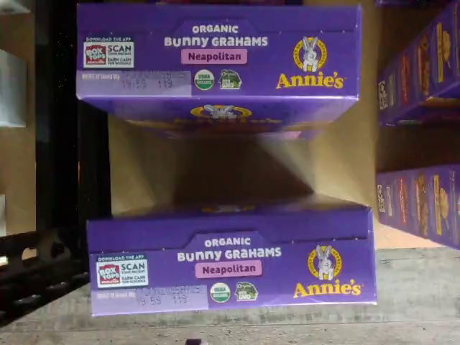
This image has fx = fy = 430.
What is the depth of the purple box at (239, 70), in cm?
20.7
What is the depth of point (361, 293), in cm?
20.2
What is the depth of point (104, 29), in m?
0.211
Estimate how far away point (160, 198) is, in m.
0.413
